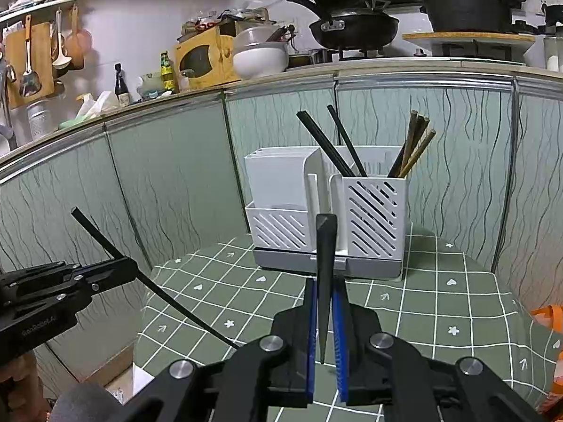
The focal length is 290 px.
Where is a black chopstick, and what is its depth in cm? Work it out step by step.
Position in the image: (306, 120)
Opposite edges: (299, 111), (350, 177)
Apparent size = sqrt((350 - 299)**2 + (177 - 111)**2) = 83 px
Real size ~ 10.4 cm
Depth = focal length * real size / apparent size = 290 * 10.4 / 83 = 36.3 cm
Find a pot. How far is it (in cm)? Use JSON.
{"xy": [364, 28], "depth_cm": 77.9}
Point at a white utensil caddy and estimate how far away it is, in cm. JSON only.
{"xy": [296, 183], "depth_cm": 40.6}
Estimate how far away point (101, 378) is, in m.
0.647
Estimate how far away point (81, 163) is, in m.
0.558
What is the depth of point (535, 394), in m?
0.231
